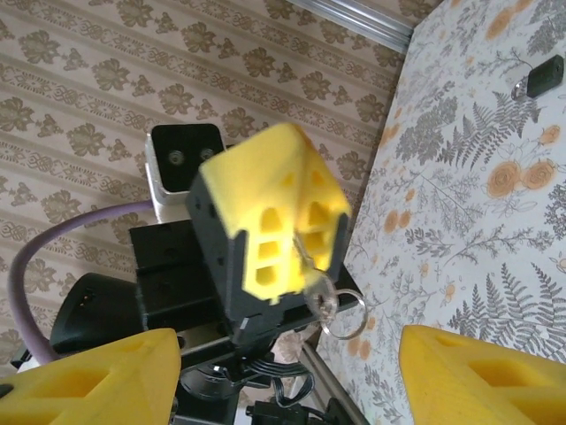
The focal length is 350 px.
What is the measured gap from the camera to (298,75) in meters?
0.769

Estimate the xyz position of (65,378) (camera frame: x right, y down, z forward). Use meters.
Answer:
(-0.044, 0.034, 0.069)

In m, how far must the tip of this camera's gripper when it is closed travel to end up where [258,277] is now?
0.036

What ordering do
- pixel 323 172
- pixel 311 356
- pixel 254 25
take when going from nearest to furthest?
pixel 323 172
pixel 311 356
pixel 254 25

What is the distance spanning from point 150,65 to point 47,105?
215mm

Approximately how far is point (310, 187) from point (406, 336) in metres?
0.055

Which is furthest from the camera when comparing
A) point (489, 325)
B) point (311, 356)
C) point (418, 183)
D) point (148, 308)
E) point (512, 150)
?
point (311, 356)

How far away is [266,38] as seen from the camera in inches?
29.76

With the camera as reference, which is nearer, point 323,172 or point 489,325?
point 323,172

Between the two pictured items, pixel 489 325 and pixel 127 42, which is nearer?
pixel 489 325

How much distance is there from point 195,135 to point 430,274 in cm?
34.2

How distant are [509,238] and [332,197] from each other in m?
0.282

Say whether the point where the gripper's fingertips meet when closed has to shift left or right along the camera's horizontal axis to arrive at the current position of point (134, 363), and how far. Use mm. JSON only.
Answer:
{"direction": "left", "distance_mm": 32}

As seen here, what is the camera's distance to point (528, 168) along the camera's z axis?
0.330 m

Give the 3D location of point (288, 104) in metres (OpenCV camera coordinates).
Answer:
(0.007, -0.239, 0.765)

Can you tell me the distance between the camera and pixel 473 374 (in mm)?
65

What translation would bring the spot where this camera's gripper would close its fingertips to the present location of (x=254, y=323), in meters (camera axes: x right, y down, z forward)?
(-0.013, 0.007, 0.039)

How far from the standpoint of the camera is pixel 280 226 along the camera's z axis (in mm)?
119

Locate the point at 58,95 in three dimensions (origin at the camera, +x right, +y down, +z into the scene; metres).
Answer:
(-0.450, -0.232, 0.678)

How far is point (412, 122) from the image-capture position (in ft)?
1.972

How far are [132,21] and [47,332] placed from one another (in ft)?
2.119

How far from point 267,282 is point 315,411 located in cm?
45.7

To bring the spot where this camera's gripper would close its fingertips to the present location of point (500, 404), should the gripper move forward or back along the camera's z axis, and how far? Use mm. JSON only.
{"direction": "back", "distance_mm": 37}

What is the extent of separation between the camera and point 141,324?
0.668 feet

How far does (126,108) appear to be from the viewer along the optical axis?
702mm

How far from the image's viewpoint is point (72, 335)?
195 mm

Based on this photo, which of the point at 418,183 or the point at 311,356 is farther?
the point at 311,356
